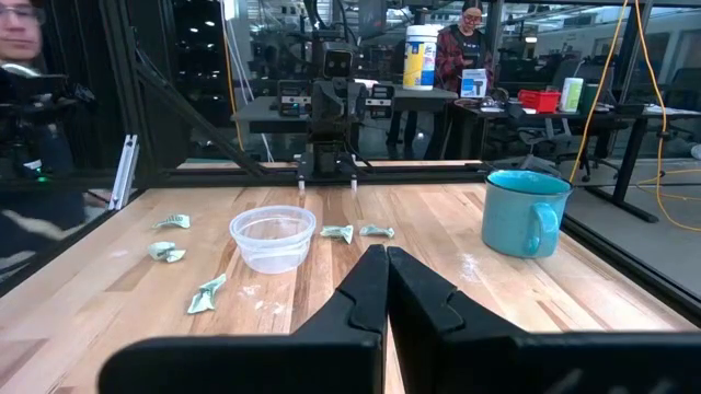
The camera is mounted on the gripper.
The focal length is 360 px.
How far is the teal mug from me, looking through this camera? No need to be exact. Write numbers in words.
Forty-five centimetres.
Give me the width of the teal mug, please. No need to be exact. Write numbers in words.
Nine centimetres.
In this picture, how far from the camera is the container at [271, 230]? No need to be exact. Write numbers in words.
Fifty centimetres.
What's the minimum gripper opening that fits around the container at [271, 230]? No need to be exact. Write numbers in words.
Nine centimetres.
